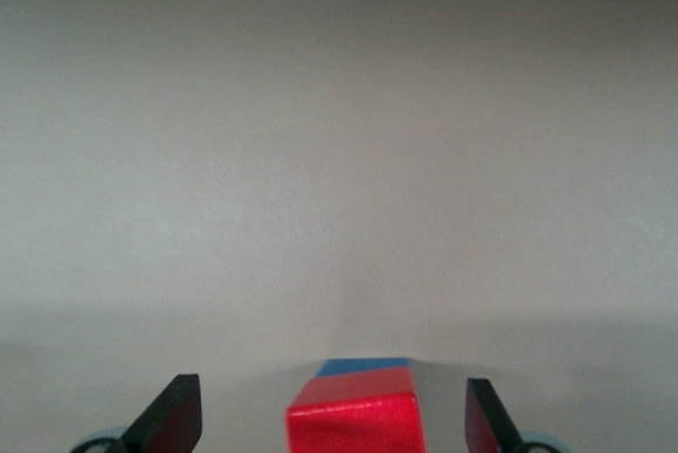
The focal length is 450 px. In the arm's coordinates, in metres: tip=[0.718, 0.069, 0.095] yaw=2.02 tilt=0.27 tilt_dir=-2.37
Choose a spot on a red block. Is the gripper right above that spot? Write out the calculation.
Red block: pixel (355, 439)
Going straight down, the gripper lands at: (362, 350)
Error right in the picture ≈ 0.006 m
Error up in the picture ≈ -0.020 m
Picture right, in the arm's axes = (cos(yaw), sin(yaw)) = (cos(2.02), sin(2.02)) = (-0.434, 0.901)
Picture up, in the arm's axes = (-sin(yaw), cos(yaw)) = (-0.901, -0.434)
Move = error right × picture right + error up × picture up = 0.006 × (-0.434, 0.901) + (-0.020) × (-0.901, -0.434) = (0.015, 0.014) m
New position = tip + move = (0.718, 0.069) + (0.015, 0.014) = (0.733, 0.083) m
Length of the move = √(0.015² + 0.014²) = 0.021 m
Lined up (within 0.02 m)? 0.021 ≥ 0.02, so no
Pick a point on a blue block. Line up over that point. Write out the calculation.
Blue block: pixel (334, 365)
Going straight down, the gripper lands at: (362, 350)
Error right in the picture ≈ -0.014 m
Error up in the picture ≈ -0.006 m
Picture right, in the arm's axes = (cos(yaw), sin(yaw)) = (cos(2.02), sin(2.02)) = (-0.434, 0.901)
Picture up, in the arm's axes = (-sin(yaw), cos(yaw)) = (-0.901, -0.434)
Move = error right × picture right + error up × picture up = -0.014 × (-0.434, 0.901) + (-0.006) × (-0.901, -0.434) = (0.011, -0.010) m
New position = tip + move = (0.718, 0.069) + (0.011, -0.010) = (0.729, 0.059) m
Length of the move = √(0.011² + (-0.010)²) = 0.015 m
Lined up already (within 0.02 m)? 0.015 < 0.02, so yes
